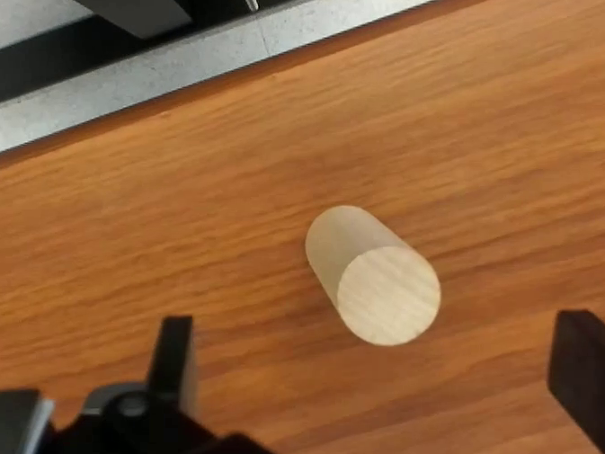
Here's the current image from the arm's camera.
Operator: Which is more close to camera, the spot at <150, 255> or the wooden cylinder located at <375, 275>?
Robot: The wooden cylinder located at <375, 275> sits closer.
Operator: How far is the spot at <357, 307> from me, looking through this camera in mm? Roughly is fine.
Robot: Close to 209 mm.
Operator: How much extra depth does the spot at <244, 29> have over the spot at <302, 265> in mm? Roughly is fine.
Robot: 716 mm, approximately.
